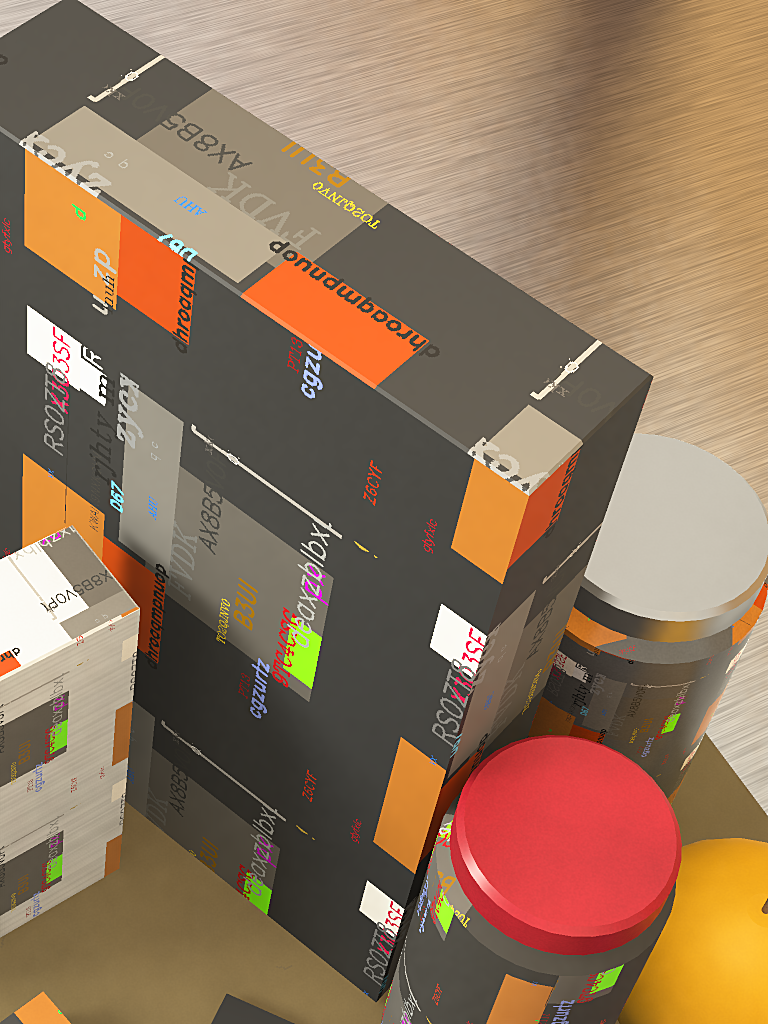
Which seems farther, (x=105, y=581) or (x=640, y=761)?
(x=640, y=761)

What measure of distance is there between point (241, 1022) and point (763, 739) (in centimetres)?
93.3

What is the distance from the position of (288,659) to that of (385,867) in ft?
0.264

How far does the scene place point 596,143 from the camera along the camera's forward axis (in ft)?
6.442

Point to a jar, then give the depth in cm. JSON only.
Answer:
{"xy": [540, 891], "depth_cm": 58.2}

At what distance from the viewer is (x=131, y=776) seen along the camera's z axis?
2.399 ft

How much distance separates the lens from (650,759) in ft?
2.287

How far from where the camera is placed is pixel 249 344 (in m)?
0.539

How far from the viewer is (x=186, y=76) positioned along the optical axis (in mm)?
577

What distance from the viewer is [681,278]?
1866 mm

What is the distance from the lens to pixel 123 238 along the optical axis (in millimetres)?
547

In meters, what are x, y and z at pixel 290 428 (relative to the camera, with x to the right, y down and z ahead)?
(-0.024, -0.022, 0.549)

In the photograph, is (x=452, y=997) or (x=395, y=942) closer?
(x=452, y=997)

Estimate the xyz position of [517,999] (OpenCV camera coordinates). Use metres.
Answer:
(0.038, 0.139, 0.604)

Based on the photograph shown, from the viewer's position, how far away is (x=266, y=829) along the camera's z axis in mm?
689

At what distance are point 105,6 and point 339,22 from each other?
0.221 metres

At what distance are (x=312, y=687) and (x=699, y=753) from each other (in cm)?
22.7
